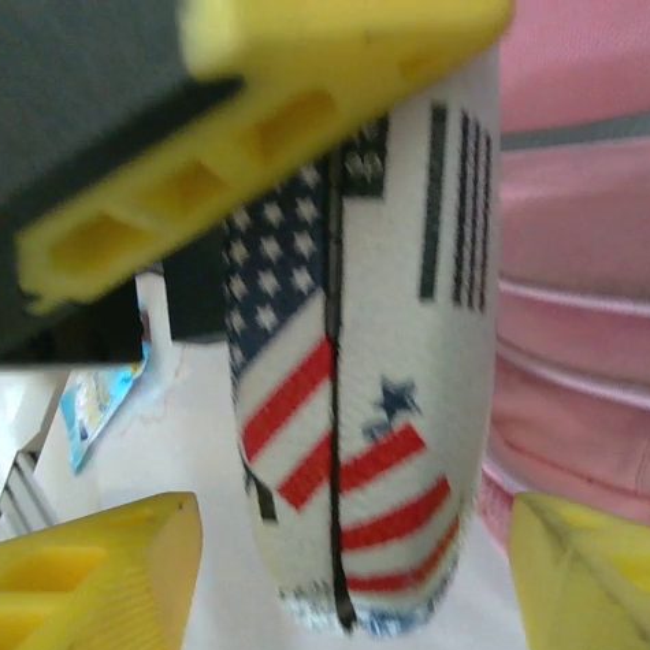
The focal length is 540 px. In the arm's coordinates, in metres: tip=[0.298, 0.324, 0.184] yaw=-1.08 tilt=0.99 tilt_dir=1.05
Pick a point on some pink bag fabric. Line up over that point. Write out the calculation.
Pink bag fabric: pixel (641, 400)
Where the gripper would land: (355, 520)
Gap right in the picture ≈ 0.028 m
Gap up in the picture ≈ 0.034 m
Picture right, in the arm's axes = (cos(yaw), sin(yaw)) = (cos(-1.08), sin(-1.08)) = (0.471, -0.882)
Picture up, in the arm's axes = (-sin(yaw), cos(yaw)) = (0.882, 0.471)
Move = gap right × picture right + gap up × picture up = 0.028 × (0.471, -0.882) + 0.034 × (0.882, 0.471) = (0.043, -0.009) m
Goal = tip + move = (0.298, 0.324) + (0.043, -0.009) = (0.341, 0.315) m
Length of the move = √(0.043² + (-0.009)²) = 0.044 m
Already lined up (within 0.02 m)? 0.044 ≥ 0.02, so no
